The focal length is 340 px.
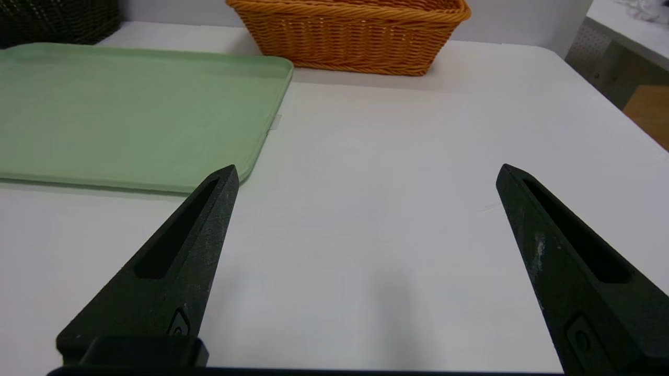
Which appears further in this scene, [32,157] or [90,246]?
[32,157]

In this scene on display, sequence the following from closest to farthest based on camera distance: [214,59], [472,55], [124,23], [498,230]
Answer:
1. [498,230]
2. [214,59]
3. [472,55]
4. [124,23]

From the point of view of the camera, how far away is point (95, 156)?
299 mm

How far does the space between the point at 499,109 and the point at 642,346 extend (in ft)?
1.263

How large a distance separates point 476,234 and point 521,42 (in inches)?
18.94

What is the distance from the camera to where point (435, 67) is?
1.589ft

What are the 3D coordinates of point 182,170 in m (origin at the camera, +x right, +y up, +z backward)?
(-0.132, 0.017, -0.289)

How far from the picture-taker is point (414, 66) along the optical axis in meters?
0.442

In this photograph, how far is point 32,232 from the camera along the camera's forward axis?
23.4 centimetres

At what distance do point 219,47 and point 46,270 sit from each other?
406mm

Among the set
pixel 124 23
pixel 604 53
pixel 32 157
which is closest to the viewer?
pixel 32 157

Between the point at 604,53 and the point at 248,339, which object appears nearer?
the point at 248,339

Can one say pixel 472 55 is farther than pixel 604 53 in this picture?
No

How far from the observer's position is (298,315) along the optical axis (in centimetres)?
19.7

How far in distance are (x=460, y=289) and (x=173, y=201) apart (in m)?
0.218

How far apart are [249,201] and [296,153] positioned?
0.073 m

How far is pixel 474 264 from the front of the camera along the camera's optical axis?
8.99 inches

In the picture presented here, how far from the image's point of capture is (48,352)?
17.5cm

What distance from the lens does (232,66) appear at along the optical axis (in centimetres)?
45.4

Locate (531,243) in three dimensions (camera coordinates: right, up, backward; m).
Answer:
(0.056, -0.015, -0.097)

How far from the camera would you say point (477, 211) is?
26.7 cm

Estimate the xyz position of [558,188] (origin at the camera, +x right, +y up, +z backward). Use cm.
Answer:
(19.2, 0.1, -29.2)

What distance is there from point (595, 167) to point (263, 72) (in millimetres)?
386
